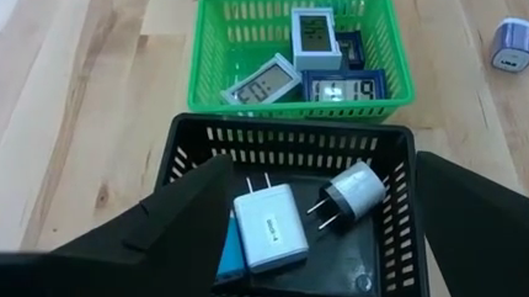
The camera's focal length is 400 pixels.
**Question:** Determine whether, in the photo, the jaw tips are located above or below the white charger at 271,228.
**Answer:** Above

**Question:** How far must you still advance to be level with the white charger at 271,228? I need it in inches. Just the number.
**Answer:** 4.1

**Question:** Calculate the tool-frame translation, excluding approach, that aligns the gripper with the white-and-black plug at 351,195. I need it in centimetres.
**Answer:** right by 2.8, down by 8.9

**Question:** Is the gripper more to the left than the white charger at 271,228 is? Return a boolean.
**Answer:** False

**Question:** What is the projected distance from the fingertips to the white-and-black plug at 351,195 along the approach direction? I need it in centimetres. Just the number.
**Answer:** 12.1

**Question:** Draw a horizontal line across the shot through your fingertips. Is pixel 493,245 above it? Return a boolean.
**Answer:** False

